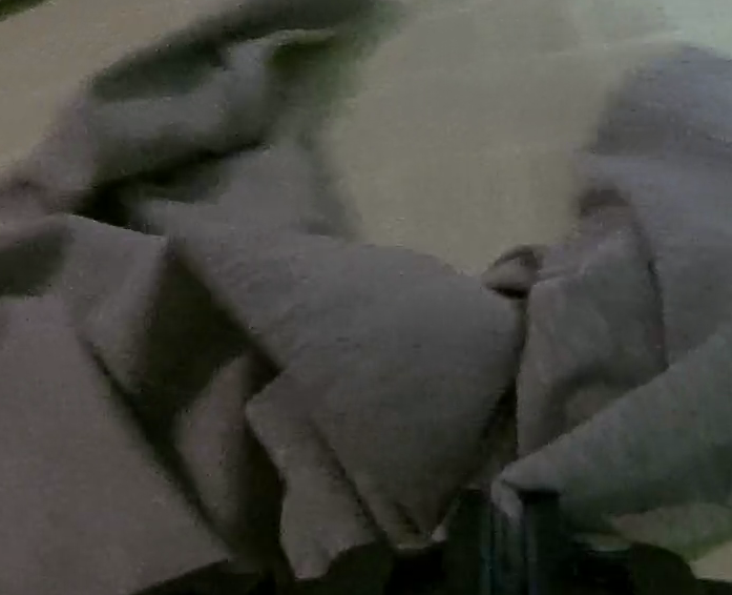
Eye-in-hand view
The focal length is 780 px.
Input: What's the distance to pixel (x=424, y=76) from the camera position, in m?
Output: about 0.287 metres
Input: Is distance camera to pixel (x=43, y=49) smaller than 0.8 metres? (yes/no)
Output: yes
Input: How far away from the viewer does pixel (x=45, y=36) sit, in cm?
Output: about 43.7 centimetres
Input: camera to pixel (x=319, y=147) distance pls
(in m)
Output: about 0.280 metres
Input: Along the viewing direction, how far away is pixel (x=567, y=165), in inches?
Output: about 9.3 inches
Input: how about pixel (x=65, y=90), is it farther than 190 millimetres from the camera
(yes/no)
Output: yes
